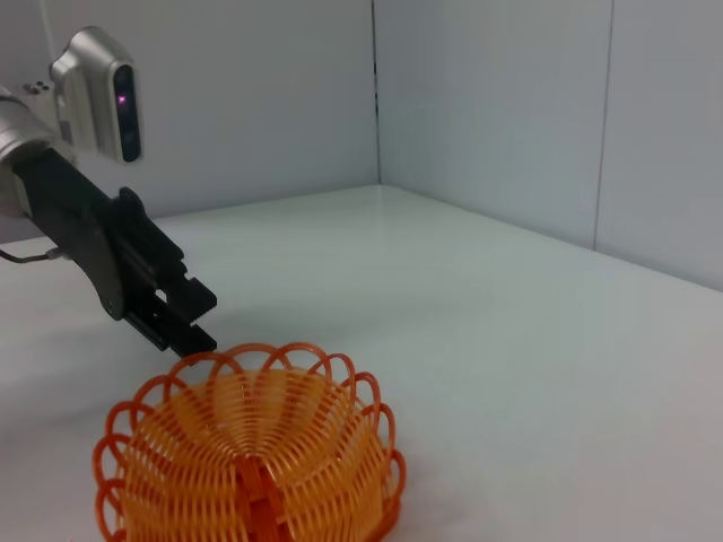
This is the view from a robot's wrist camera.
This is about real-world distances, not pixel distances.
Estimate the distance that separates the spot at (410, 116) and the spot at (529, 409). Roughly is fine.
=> Approx. 59 cm.
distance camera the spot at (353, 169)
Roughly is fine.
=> Approx. 97 cm.
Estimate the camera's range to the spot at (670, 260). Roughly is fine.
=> Approx. 58 cm.
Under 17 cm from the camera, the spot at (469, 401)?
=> No.
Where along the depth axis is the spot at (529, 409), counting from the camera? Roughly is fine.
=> Approx. 38 cm.
